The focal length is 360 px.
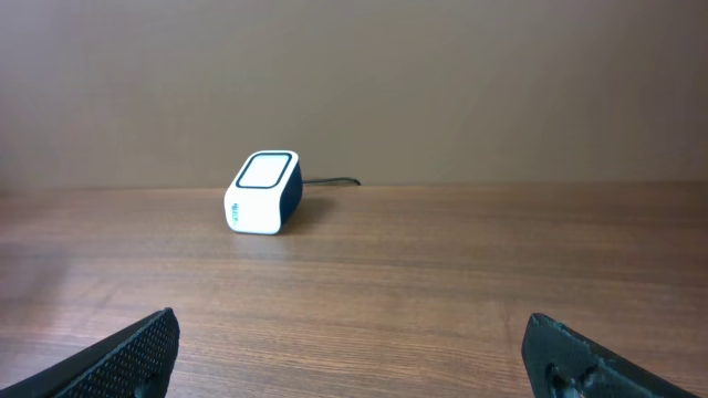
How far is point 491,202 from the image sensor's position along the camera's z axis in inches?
21.48

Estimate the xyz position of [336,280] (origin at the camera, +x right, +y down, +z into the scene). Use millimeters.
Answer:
(-16, 95, 413)

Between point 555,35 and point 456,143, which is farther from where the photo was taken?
point 456,143

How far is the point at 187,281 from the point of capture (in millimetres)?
439

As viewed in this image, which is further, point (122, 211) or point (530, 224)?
point (122, 211)

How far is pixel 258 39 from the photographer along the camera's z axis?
1.872 ft

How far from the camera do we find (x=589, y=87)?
0.52m

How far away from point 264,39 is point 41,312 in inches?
18.54

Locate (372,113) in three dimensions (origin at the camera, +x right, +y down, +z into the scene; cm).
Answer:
(3.5, -13.9, 59.3)

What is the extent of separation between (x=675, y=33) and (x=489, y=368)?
509mm

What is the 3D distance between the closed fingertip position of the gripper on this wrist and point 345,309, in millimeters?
286

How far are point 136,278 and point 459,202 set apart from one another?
46.3 centimetres

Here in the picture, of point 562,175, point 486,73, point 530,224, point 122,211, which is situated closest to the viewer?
point 530,224

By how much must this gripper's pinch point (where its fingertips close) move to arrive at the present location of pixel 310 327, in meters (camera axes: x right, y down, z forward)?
(-0.039, 0.092, 0.255)

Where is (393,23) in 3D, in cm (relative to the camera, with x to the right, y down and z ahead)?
(6.2, -25.5, 52.4)

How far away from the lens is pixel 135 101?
660 mm

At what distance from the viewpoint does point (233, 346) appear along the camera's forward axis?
33.6 centimetres

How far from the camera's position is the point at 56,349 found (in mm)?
355

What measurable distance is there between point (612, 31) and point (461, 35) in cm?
19.7

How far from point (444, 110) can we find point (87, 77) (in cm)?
64.4

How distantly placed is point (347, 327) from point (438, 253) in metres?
0.16

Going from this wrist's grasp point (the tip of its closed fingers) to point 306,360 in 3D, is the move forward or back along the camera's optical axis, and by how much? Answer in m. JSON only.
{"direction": "forward", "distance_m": 0.219}

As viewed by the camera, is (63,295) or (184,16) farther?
(184,16)

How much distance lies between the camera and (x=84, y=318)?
1.289 ft

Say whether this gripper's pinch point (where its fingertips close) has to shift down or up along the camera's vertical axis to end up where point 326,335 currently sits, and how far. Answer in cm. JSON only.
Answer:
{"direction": "down", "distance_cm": 9.5}

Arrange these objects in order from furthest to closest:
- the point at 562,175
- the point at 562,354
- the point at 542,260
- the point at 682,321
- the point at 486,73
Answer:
the point at 562,175 > the point at 486,73 > the point at 542,260 > the point at 682,321 > the point at 562,354

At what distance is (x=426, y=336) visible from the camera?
326mm
